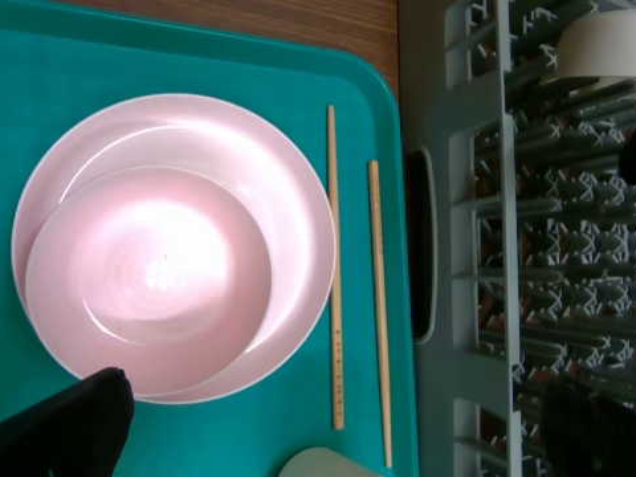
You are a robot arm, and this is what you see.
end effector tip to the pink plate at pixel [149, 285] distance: 20 cm.
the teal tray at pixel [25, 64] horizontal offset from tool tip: 18 cm to the left.
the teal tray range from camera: 24 cm.
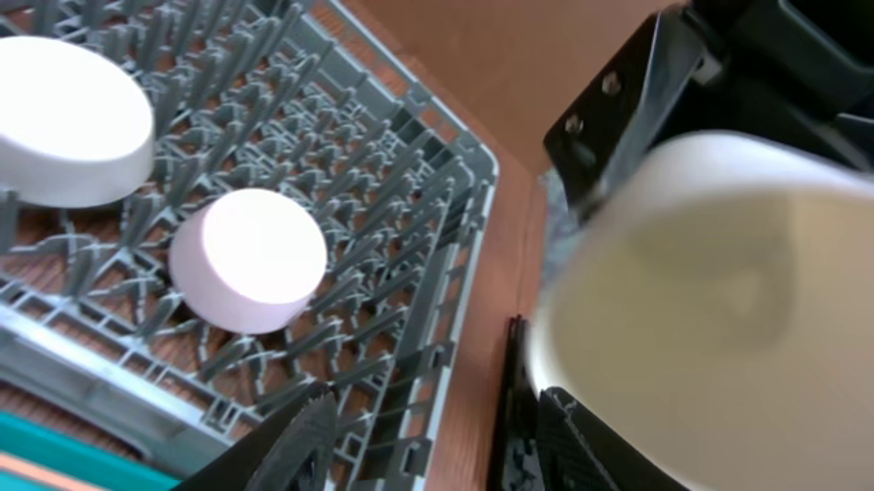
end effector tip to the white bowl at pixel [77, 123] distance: 32 cm.
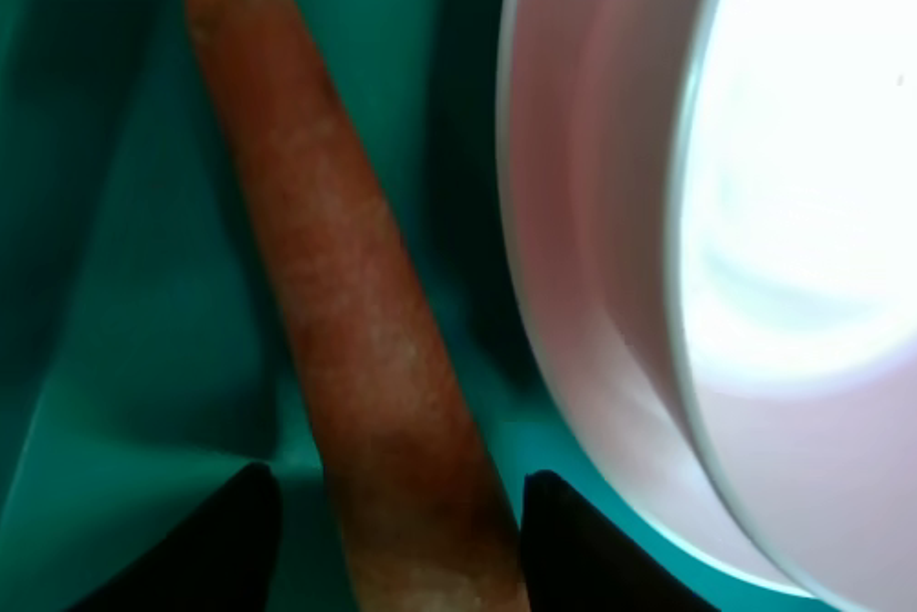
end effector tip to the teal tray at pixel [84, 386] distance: 5 cm.
